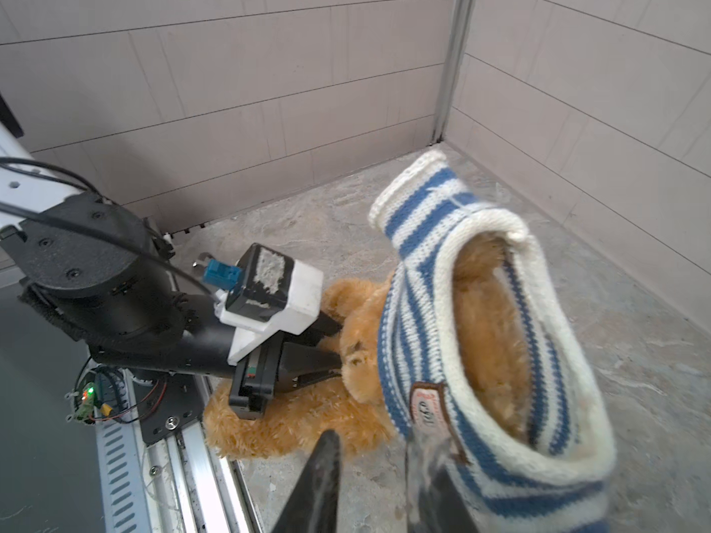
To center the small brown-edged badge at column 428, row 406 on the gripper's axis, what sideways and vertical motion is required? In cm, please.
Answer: You'd move 3 centimetres right and 4 centimetres down.
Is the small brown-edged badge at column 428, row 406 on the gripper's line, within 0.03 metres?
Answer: No
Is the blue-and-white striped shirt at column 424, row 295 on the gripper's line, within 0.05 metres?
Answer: Yes
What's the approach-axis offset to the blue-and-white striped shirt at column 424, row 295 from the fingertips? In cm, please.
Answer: 7 centimetres more.
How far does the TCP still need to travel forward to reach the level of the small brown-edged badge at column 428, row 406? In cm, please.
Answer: The small brown-edged badge at column 428, row 406: 5 centimetres.
